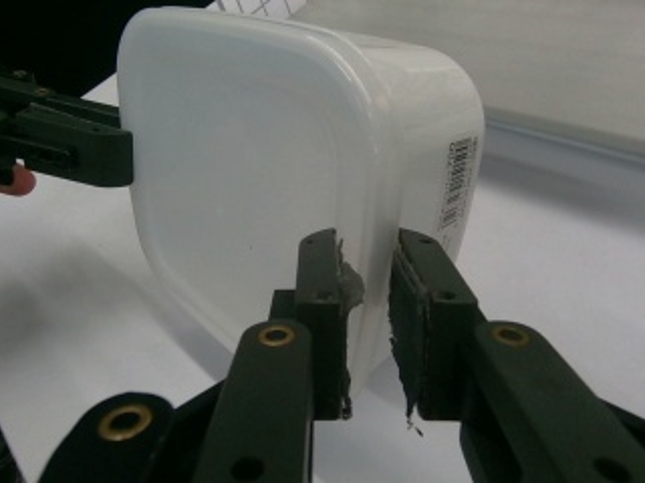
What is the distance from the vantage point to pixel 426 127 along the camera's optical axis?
0.101m

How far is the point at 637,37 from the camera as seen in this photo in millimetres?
254

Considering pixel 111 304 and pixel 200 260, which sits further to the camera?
pixel 111 304

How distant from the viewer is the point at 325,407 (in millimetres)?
74

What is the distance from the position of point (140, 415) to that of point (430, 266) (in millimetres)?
56

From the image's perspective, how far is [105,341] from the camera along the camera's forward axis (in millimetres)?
249

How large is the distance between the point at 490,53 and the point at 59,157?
0.841ft

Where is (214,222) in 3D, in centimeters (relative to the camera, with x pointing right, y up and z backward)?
(-3.8, 0.7, -15.7)

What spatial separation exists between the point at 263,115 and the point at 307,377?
0.245 ft

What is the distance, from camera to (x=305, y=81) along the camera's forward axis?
95 mm

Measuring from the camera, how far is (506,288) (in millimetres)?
198

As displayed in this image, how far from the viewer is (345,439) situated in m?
0.180

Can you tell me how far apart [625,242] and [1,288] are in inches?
14.87

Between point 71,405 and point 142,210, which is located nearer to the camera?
point 142,210

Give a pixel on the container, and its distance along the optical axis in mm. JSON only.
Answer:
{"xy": [287, 170], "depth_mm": 112}

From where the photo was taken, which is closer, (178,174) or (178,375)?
(178,174)

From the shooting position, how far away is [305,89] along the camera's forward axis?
3.79 inches

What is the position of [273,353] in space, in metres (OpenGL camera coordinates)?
(-0.007, -0.016, -0.064)
